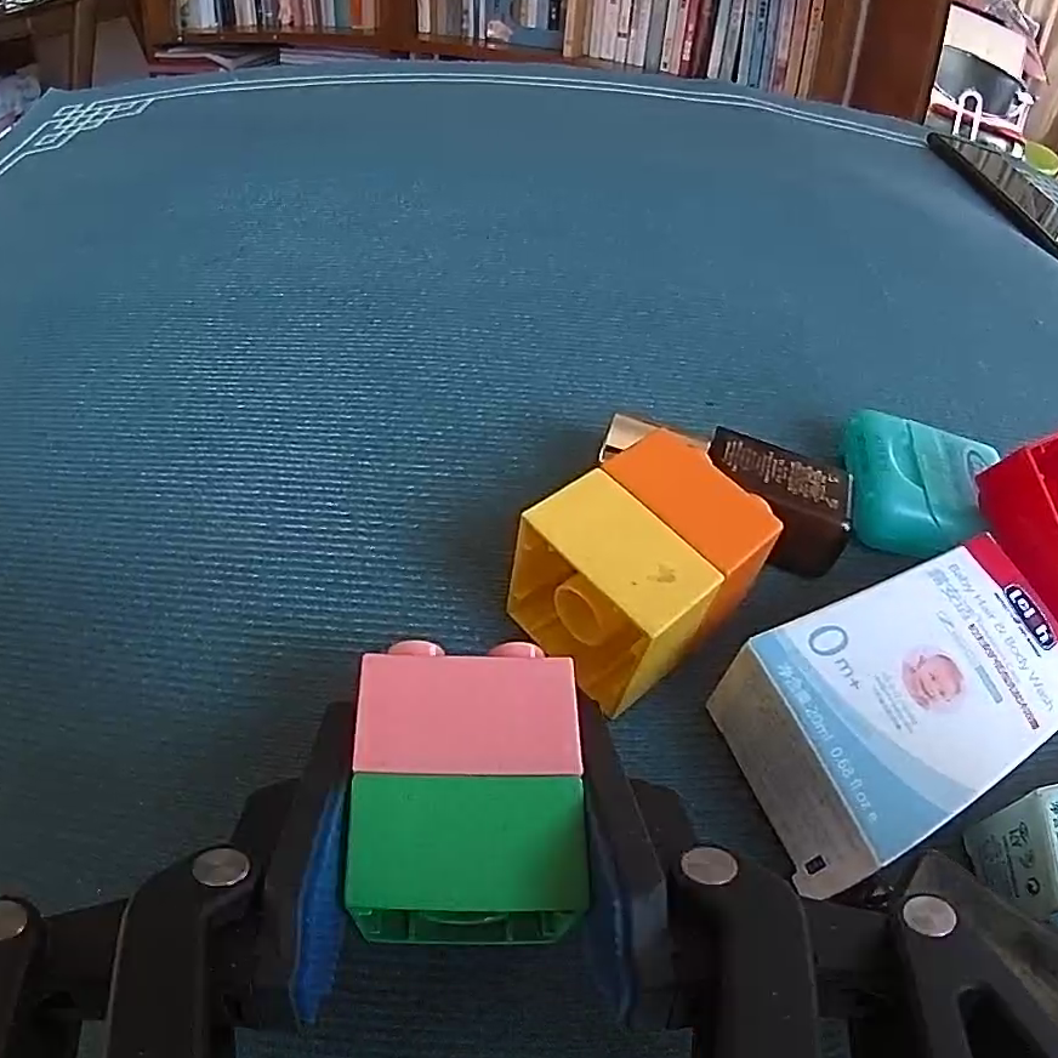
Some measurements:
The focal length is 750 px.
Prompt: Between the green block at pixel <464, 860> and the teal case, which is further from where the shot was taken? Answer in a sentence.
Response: In this photo, of the teal case and the green block at pixel <464, 860>, the more distant one is the teal case.

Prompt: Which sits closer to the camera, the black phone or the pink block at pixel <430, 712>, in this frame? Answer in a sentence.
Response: Between the black phone and the pink block at pixel <430, 712>, the one more in the foreground is the pink block.

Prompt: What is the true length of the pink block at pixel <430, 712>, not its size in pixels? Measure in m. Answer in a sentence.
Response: The real-world length of the pink block at pixel <430, 712> comes to approximately 0.030 meters.

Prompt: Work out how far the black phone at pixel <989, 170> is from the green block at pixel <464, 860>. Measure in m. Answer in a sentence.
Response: The 3D distance between the black phone at pixel <989, 170> and the green block at pixel <464, 860> comes to 0.516 meters.

